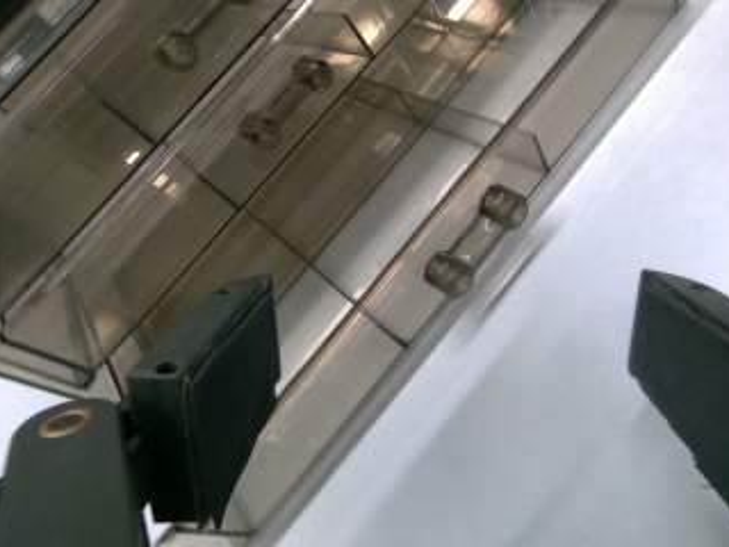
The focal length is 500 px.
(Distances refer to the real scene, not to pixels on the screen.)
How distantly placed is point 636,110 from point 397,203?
87 millimetres

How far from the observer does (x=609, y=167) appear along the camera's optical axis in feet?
0.475

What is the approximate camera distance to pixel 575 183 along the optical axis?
14.9 centimetres

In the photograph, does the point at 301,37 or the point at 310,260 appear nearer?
the point at 301,37

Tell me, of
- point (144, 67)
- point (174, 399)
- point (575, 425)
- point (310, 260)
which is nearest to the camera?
point (174, 399)

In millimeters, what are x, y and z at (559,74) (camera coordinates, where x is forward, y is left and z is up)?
(136, -56, 57)

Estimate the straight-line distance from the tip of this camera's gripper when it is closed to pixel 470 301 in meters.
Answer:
0.039

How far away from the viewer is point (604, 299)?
4.96 inches

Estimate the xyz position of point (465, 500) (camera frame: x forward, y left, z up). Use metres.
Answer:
(0.122, -0.026, -0.057)

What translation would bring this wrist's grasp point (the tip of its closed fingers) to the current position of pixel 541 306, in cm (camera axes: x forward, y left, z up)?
(2.3, -3.1, -0.2)

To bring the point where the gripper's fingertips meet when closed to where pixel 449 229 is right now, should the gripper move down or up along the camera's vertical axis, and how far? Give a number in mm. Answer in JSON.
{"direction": "up", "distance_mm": 20}

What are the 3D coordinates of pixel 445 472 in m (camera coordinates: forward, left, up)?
(0.128, -0.021, -0.052)

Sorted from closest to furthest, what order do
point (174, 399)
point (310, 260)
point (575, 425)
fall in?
point (174, 399) → point (575, 425) → point (310, 260)

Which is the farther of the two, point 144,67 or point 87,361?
point 87,361

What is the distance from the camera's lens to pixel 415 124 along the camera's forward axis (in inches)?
7.70

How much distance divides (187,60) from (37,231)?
0.064 meters

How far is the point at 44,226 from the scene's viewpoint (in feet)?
0.476

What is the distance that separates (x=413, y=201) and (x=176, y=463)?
0.135 m

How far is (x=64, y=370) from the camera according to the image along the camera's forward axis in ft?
0.536

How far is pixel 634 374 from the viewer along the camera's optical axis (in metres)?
0.096

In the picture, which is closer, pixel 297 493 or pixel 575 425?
pixel 575 425

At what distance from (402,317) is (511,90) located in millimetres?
103

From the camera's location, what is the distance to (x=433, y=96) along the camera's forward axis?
0.195 metres

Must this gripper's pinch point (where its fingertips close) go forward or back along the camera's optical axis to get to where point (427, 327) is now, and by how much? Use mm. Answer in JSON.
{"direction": "forward", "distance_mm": 41}

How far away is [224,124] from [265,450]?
0.321 feet

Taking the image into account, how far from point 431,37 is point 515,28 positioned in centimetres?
4.4

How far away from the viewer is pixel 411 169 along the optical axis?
0.633 ft
